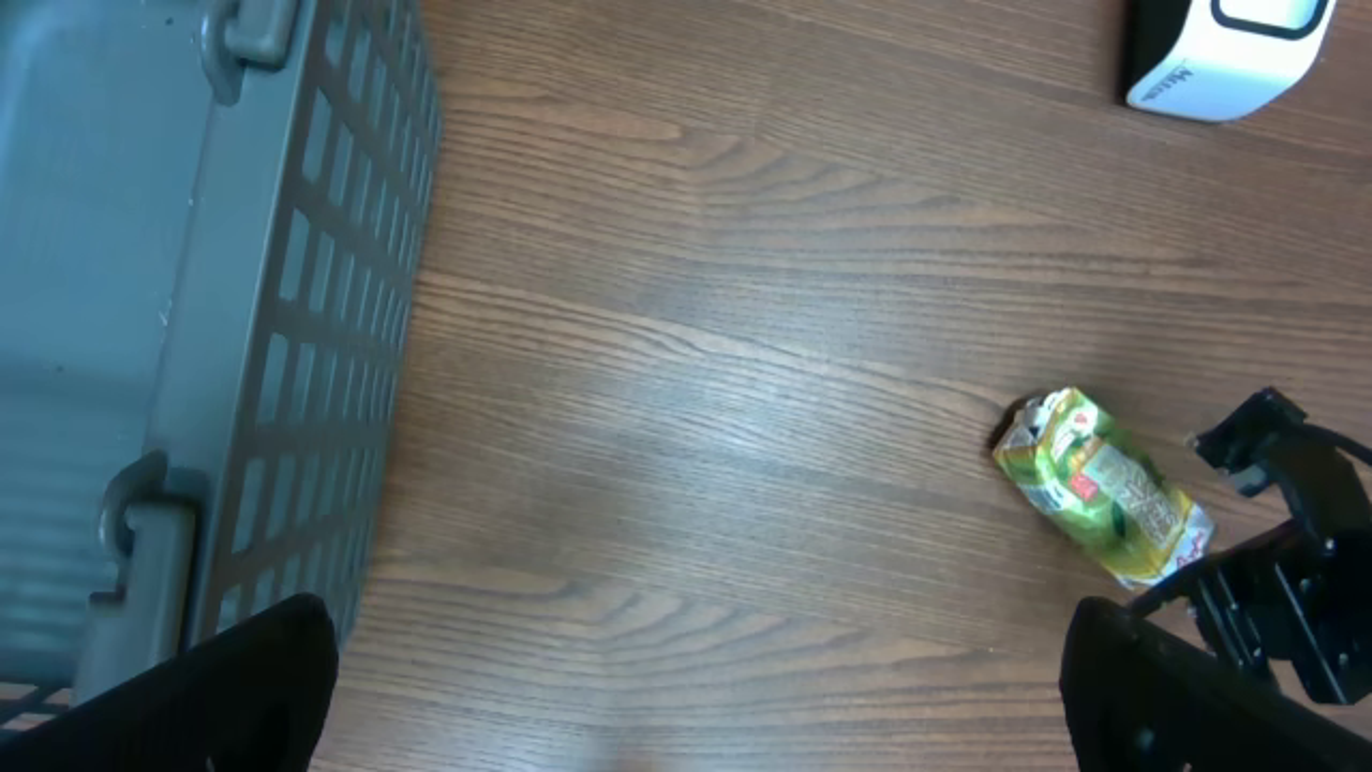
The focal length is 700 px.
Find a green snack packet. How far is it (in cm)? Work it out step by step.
Pixel: (1083, 472)
Edge pixels: (1063, 531), (1142, 452)
Size in pixels = √((1142 − 1063)² + (531 − 452)²) = 112 px
Physical size ≈ 6.6 cm
Depth = focal length × physical size / size in pixels = 700 × 6.6 / 112 = 41.2 cm
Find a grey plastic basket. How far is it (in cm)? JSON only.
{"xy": [217, 164], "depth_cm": 17.2}
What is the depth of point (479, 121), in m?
0.42
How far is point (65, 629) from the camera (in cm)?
37.2
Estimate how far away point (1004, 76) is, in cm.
46.0
